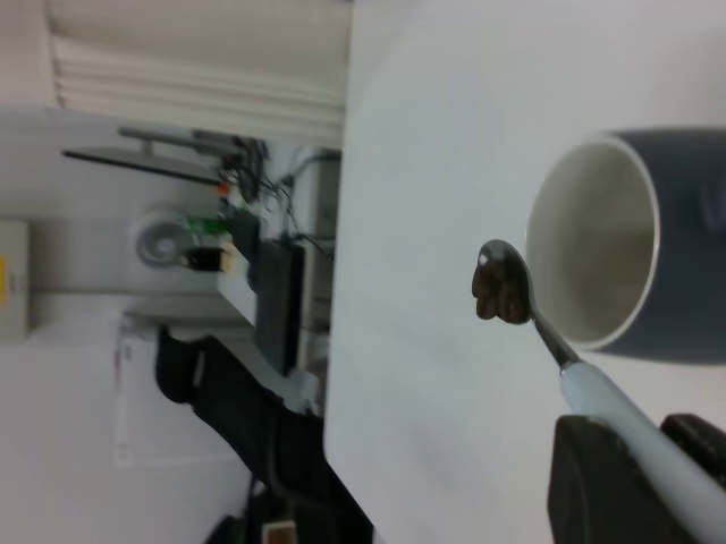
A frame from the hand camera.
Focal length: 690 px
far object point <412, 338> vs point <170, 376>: point <170, 376>
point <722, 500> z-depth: 11 cm
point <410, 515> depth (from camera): 60 cm
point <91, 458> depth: 250 cm
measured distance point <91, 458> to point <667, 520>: 268 cm
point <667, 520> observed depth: 9 cm
